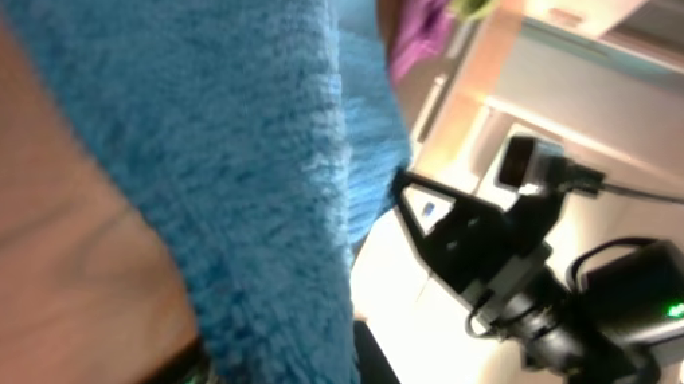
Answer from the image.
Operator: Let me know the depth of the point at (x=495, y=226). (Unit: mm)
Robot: 293
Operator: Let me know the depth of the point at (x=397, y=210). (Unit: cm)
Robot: 30.6
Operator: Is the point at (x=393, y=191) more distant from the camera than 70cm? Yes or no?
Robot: no
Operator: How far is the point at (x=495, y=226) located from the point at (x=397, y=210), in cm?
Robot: 6.6
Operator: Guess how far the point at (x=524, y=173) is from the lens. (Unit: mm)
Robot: 308
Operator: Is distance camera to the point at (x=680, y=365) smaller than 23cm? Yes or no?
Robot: no
